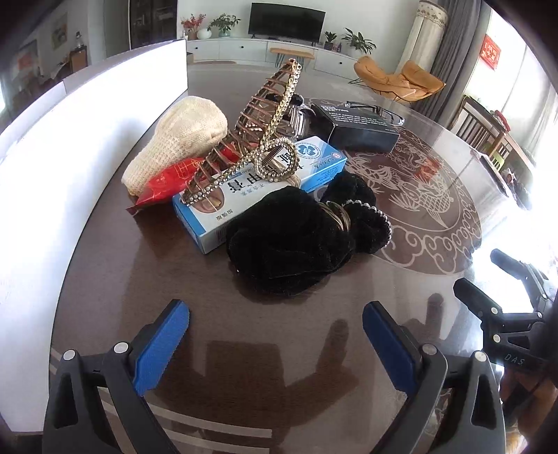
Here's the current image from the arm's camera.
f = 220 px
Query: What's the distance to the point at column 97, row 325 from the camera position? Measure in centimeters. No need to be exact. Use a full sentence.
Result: Measured from the camera, the point at column 97, row 325 is 10 centimeters away.
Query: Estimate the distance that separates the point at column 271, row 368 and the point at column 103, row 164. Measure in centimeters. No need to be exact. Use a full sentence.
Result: Measured point to point, the point at column 271, row 368 and the point at column 103, row 164 are 21 centimeters apart.
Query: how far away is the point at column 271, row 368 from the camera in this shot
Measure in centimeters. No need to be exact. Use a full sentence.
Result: The distance from the camera to the point at column 271, row 368 is 11 centimeters.
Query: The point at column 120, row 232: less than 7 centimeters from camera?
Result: no
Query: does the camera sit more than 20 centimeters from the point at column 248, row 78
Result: yes
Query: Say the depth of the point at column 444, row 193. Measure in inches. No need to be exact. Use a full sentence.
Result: The z-distance from the camera to the point at column 444, row 193 is 9 inches.
